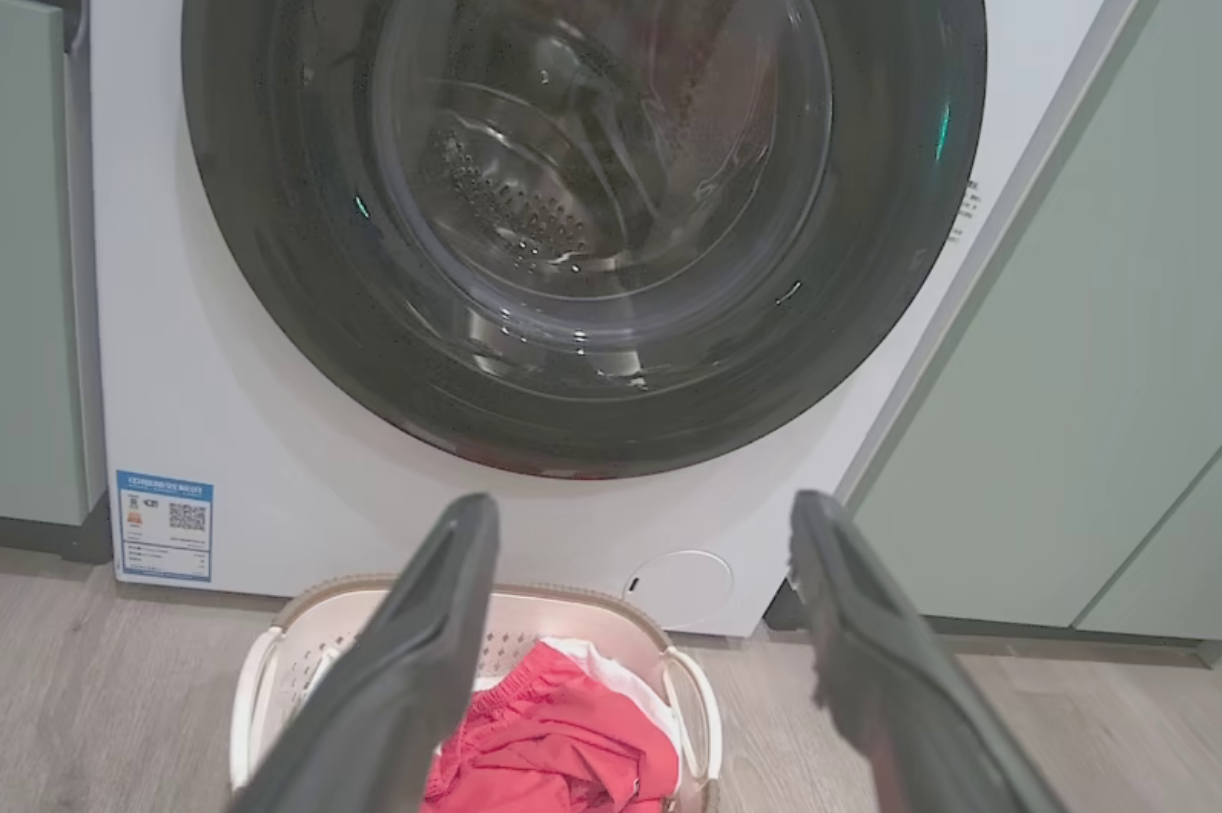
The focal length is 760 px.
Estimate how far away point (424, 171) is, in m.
0.51
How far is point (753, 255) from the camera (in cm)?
56.9
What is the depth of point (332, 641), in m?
0.56
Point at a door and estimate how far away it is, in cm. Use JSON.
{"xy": [587, 172], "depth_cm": 54.0}
